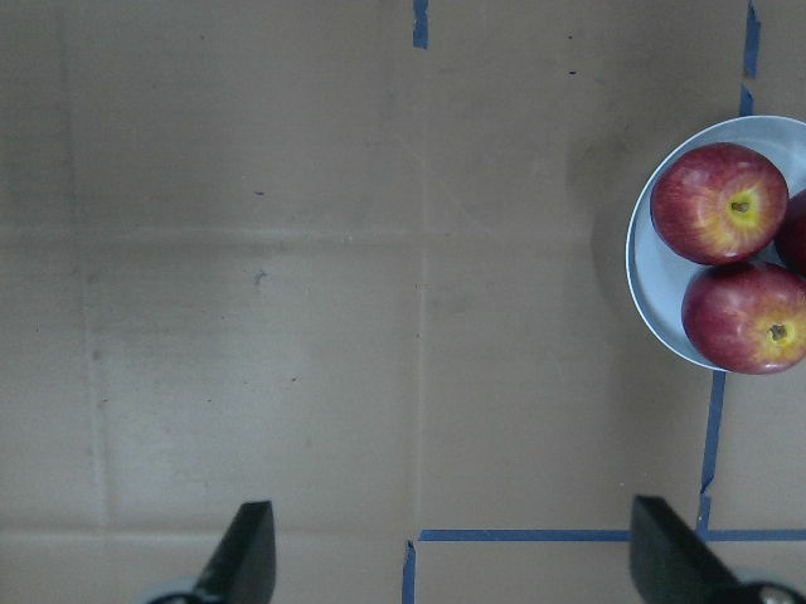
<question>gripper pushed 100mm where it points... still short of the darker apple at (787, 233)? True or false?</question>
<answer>True</answer>
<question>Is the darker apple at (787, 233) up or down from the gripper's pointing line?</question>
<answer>It's up.</answer>
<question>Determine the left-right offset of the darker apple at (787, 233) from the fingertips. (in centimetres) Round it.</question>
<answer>Estimate: 25cm right.</answer>
